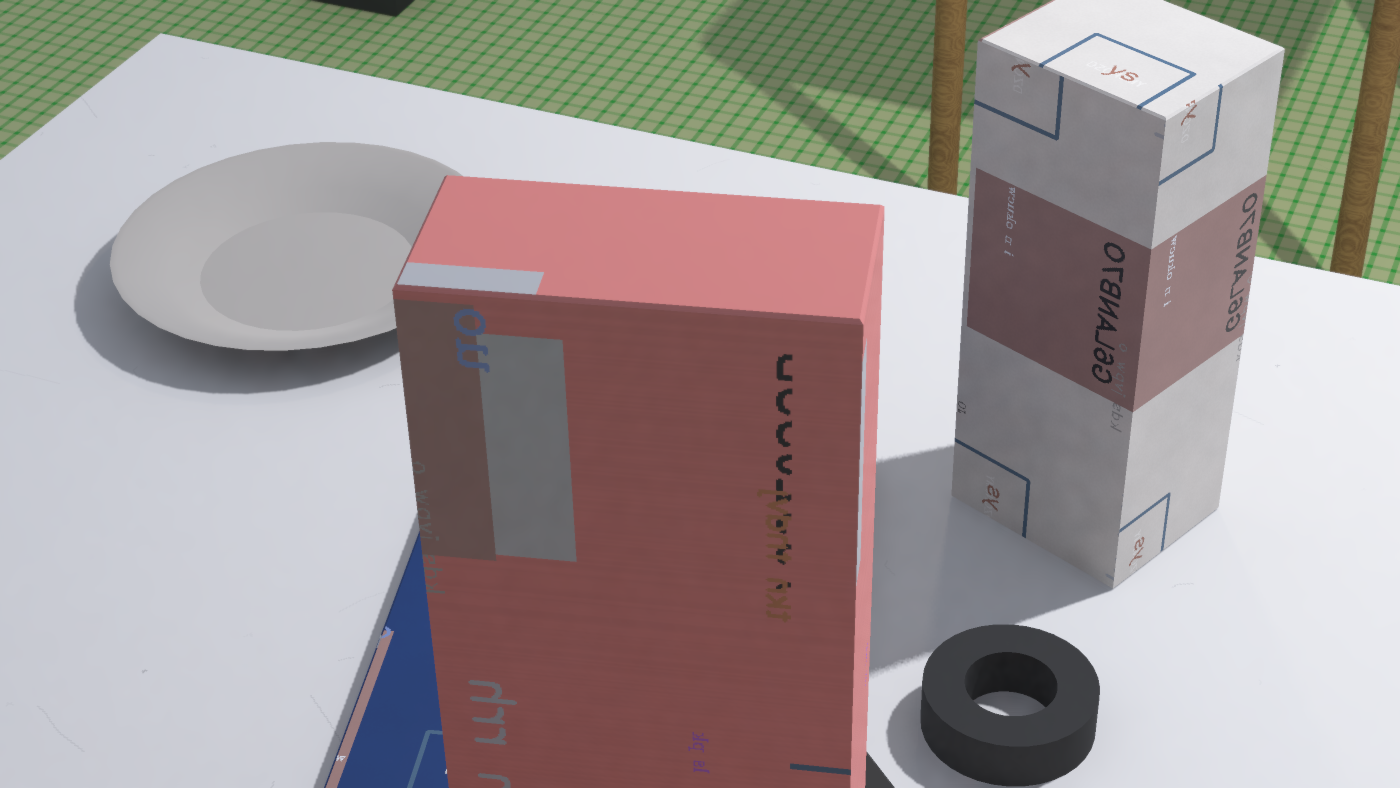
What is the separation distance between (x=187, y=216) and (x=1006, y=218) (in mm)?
420

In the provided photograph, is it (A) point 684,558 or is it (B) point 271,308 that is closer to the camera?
(A) point 684,558

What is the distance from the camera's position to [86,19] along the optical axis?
2623 millimetres

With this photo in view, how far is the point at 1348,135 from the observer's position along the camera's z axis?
2.377 metres

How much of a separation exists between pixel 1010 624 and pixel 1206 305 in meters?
0.133

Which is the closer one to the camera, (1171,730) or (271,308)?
(1171,730)

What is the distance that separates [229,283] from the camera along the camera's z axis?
1060 mm

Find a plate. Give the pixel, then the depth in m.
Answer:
[278, 245], 1.084 m

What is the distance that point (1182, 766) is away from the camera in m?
0.818

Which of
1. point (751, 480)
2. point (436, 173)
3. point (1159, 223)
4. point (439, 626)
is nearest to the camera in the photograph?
point (751, 480)

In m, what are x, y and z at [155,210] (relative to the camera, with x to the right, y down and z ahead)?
(-0.247, -0.083, 1.084)

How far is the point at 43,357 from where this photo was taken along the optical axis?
3.359 feet

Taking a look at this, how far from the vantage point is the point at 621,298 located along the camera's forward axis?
0.438m

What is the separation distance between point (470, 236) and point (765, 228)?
56 mm

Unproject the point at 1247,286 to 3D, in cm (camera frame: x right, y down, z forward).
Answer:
(19.8, -3.9, 86.5)

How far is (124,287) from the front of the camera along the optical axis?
1.031 meters

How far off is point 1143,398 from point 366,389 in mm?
336

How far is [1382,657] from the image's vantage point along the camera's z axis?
86.0 centimetres
